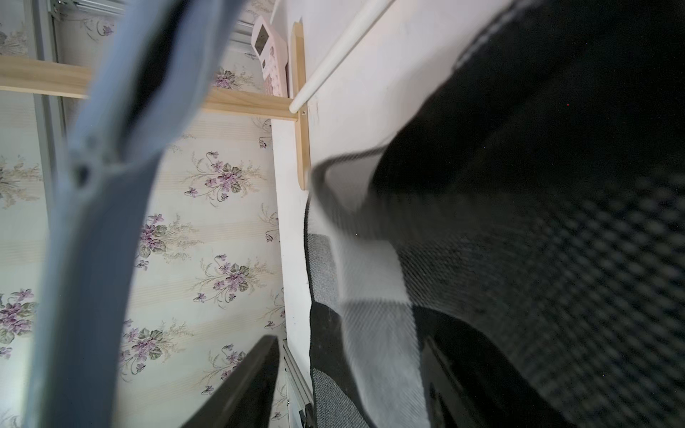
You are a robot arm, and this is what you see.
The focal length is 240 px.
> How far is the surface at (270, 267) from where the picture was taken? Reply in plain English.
About 25.0 inches from the camera.
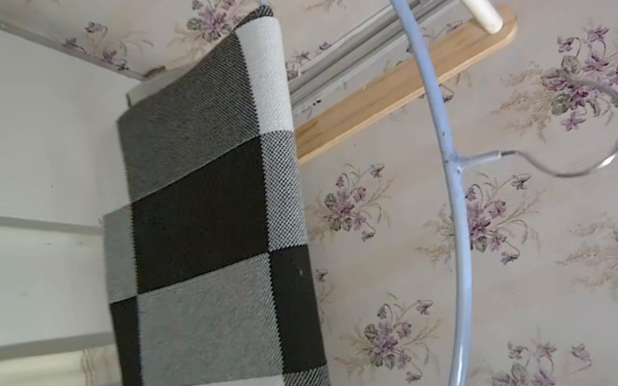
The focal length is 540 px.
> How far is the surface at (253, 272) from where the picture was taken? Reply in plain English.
About 13.7 inches from the camera.
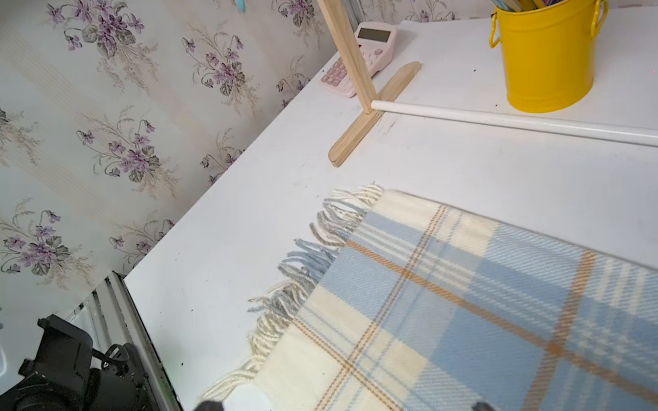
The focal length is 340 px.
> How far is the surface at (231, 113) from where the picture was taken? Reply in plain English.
About 28.8 inches from the camera.
